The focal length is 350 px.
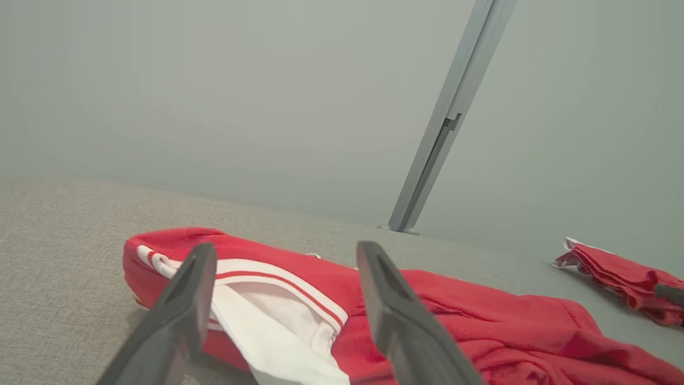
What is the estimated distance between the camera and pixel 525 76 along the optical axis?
0.73m

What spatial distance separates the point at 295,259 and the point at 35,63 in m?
0.66

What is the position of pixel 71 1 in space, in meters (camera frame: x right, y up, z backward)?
(-0.444, 0.318, -0.549)

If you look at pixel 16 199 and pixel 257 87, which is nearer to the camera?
pixel 16 199

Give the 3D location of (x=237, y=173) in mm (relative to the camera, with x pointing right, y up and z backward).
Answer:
(-213, 38, -711)

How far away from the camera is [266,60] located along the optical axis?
25.15 inches

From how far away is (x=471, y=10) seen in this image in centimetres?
66.7

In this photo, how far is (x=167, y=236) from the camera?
19.6cm

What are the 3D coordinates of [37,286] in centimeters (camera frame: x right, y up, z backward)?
(-21.6, -6.6, -22.0)

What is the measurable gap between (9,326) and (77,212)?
0.16 metres

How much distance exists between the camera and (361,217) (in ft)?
2.60

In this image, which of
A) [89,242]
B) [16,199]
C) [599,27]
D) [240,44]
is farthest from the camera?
[599,27]

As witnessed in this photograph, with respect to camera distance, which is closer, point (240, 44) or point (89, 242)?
point (89, 242)

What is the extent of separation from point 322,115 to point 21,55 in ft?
1.79

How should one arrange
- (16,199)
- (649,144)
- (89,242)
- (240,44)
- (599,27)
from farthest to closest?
(649,144)
(599,27)
(240,44)
(16,199)
(89,242)

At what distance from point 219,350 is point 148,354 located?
0.14 m

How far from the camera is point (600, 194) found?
0.87 metres

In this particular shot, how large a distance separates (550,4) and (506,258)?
1.564 ft

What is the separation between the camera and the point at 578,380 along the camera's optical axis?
261mm

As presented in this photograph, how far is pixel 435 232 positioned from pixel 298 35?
0.52 metres

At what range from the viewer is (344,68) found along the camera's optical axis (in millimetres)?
667

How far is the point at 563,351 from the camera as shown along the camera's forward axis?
271 mm

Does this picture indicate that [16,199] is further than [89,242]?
Yes
